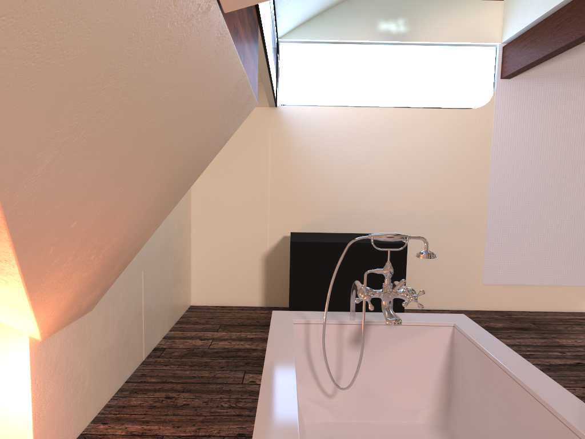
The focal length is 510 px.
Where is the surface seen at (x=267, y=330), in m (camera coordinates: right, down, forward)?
(-0.21, 0.74, 4.15)

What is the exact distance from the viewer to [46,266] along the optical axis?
52.8 inches

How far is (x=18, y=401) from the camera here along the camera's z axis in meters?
1.92

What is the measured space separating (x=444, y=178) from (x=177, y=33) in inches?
163

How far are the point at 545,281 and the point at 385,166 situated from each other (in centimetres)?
193

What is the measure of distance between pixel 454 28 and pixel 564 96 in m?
1.21

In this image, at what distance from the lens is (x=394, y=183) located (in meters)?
4.80

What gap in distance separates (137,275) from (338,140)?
7.91 feet

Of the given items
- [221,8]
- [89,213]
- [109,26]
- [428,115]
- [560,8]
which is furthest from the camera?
[428,115]

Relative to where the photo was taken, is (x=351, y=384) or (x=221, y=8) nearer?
(x=221, y=8)

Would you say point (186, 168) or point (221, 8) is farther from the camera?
point (186, 168)

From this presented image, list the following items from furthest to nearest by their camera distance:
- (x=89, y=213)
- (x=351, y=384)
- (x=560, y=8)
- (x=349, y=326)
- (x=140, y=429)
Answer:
(x=560, y=8) > (x=140, y=429) > (x=349, y=326) > (x=351, y=384) > (x=89, y=213)

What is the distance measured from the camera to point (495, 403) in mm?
1558

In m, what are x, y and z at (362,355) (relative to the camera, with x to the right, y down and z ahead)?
(0.25, 0.41, 1.79)

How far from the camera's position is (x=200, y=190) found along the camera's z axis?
4.81 meters

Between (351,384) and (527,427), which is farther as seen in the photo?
(351,384)

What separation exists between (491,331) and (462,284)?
0.78 meters

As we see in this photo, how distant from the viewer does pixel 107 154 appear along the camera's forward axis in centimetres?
114

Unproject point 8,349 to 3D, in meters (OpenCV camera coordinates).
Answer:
(-1.06, 0.41, 1.89)

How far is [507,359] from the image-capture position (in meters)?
1.55

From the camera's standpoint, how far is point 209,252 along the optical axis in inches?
192

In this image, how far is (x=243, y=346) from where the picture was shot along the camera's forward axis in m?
3.73

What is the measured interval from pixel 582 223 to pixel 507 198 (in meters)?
0.77
